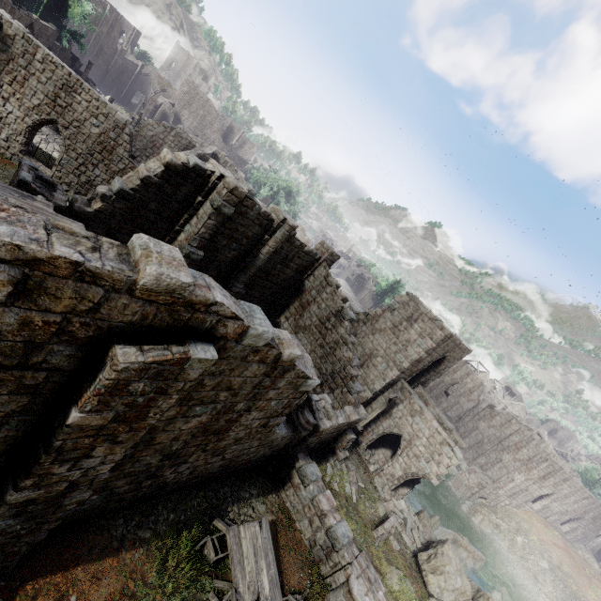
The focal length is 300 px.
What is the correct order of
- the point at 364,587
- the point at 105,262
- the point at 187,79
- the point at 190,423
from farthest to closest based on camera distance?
the point at 187,79 → the point at 364,587 → the point at 190,423 → the point at 105,262

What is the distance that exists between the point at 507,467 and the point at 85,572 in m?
44.0

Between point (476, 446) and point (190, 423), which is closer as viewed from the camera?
point (190, 423)

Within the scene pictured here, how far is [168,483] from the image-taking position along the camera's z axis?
8602 mm

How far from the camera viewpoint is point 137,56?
68500 millimetres

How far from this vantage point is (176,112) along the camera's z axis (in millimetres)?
68188

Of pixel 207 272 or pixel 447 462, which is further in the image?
pixel 447 462

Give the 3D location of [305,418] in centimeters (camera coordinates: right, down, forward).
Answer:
(21, 470, 1199)

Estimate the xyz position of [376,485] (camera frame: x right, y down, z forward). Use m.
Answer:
(4.72, 11.51, 18.75)

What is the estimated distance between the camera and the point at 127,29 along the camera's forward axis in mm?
62031

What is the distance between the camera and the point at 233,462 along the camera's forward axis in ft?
34.2

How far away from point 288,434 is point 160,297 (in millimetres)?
9447

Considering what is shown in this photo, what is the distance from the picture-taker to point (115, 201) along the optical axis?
1150 centimetres

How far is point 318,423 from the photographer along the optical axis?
39.3 feet

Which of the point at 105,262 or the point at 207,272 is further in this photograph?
the point at 207,272

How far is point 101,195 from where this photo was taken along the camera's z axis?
11.2 m

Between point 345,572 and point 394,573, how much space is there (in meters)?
4.56

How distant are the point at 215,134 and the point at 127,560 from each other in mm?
80131

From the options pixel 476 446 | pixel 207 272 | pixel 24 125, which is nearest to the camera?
pixel 207 272

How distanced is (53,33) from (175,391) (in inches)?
1903

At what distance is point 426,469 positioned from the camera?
18.1 metres

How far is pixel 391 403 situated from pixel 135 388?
1832 centimetres

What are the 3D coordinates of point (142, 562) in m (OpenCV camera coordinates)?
(-4.05, 6.69, 7.69)
